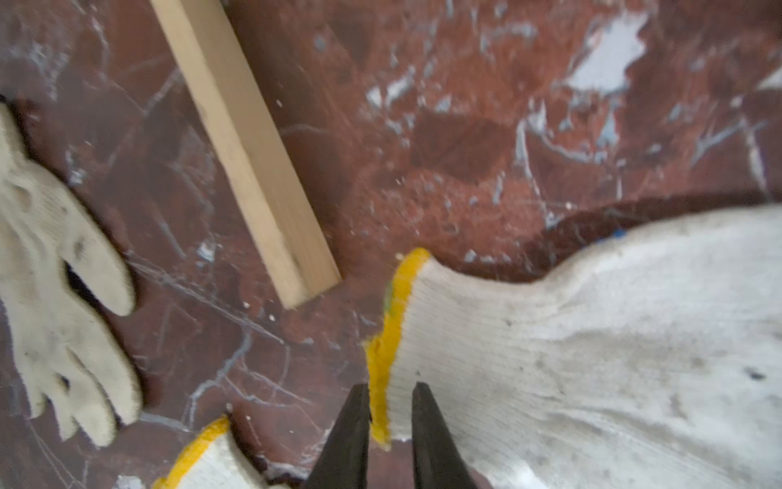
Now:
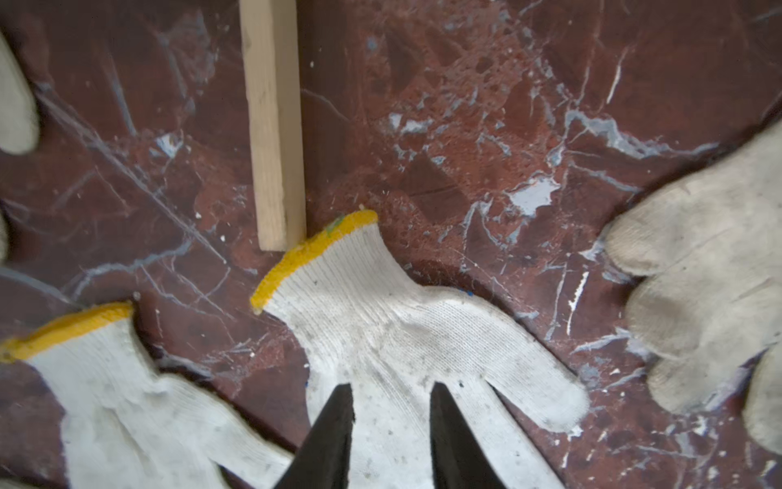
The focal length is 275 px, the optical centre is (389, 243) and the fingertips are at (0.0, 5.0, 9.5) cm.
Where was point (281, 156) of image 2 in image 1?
[267, 199]
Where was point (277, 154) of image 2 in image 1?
[262, 198]
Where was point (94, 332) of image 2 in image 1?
[202, 456]
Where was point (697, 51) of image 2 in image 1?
out of view
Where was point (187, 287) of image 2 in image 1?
[262, 383]
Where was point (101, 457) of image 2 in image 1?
out of view
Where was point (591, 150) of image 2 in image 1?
out of view
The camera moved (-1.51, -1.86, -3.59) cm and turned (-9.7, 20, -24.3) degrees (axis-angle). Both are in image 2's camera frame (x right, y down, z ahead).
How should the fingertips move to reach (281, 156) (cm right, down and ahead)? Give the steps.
Match in image 1: (267, 199)
Lens distortion: small
Without the rotation = (267, 199) rotated by (9.7, -20, 24.3) degrees = (167, 45)
Parallax in x = 167 - 281 = -114 px
Pixels from centre = 167 - 389 = -222 px
Depth = (focal length * move right - pixels from centre * move ahead) / parallax = (275 * (-1.51) - (-222) * (-3.59)) / (-114) = (-415.25 - 796.98) / (-114) = -1212.23 / (-114) = 10.6 cm
Right of the camera ≈ -4.2 cm
Down from the camera ≈ -3.1 cm
Offset = (right, down, depth) - fingertips = (-4.2, -3.1, 10.6) - (0.0, 5.0, 9.5) = (-4.2, -8.1, 1.1) cm
Is that point where the fingertips would close? no
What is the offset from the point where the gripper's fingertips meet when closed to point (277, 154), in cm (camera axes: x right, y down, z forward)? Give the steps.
Match in image 1: (262, 198)
Lens distortion: small
Without the rotation = (262, 198) rotated by (9.7, -20, 24.3) degrees = (160, 39)
Parallax in x = 160 - 277 = -117 px
Pixels from centre = 160 - 389 = -229 px
Depth = (focal length * move right - pixels from centre * move ahead) / parallax = (275 * (-1.51) - (-229) * (-3.59)) / (-117) = (-415.25 - 822.11) / (-117) = -1237.36 / (-117) = 10.6 cm
Right of the camera ≈ -4.3 cm
Down from the camera ≈ -3.2 cm
Offset = (right, down, depth) - fingertips = (-4.3, -3.2, 10.6) - (0.0, 5.0, 9.5) = (-4.3, -8.2, 1.1) cm
Is that point where the fingertips would close? no
